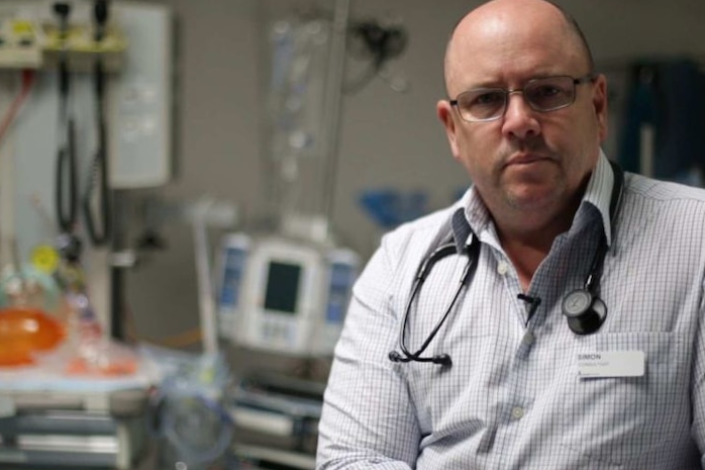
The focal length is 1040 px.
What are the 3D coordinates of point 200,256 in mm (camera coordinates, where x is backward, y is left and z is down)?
(-3346, 488, 68)

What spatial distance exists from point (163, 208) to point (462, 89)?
1.67 m

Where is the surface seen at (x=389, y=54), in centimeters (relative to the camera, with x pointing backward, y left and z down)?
(-340, -12, -59)

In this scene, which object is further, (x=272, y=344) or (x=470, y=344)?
(x=272, y=344)

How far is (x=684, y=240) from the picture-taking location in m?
1.69

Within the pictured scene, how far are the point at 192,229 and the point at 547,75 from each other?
2437mm

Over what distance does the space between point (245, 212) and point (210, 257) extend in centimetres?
21

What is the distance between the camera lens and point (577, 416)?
1665mm

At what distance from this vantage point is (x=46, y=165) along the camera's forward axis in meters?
3.10

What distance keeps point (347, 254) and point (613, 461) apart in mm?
1620

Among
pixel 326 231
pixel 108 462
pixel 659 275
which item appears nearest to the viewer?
pixel 659 275

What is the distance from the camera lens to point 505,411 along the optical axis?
1.74 meters

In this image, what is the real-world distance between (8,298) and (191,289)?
42.0 inches

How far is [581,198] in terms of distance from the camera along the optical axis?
1837 millimetres

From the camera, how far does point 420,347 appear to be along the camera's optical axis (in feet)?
6.07

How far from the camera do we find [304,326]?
317cm

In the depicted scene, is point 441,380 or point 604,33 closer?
point 441,380

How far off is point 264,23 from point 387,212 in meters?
0.93

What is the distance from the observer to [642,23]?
373 centimetres

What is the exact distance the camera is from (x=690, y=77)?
3.45 metres

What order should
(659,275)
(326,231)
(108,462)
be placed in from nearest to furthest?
1. (659,275)
2. (108,462)
3. (326,231)

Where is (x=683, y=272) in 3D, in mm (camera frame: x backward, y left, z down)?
(-1669, -533, 60)
